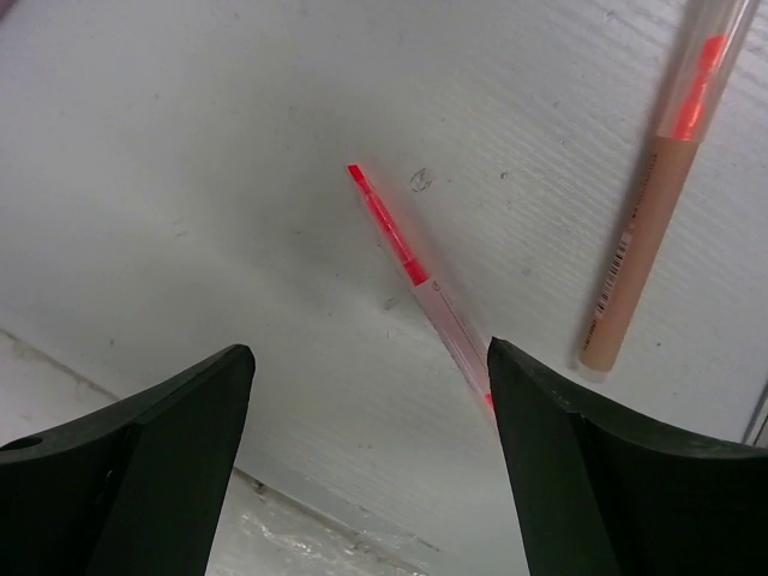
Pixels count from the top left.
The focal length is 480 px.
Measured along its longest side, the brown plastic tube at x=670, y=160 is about 84mm.
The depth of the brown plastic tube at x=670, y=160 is 132mm.
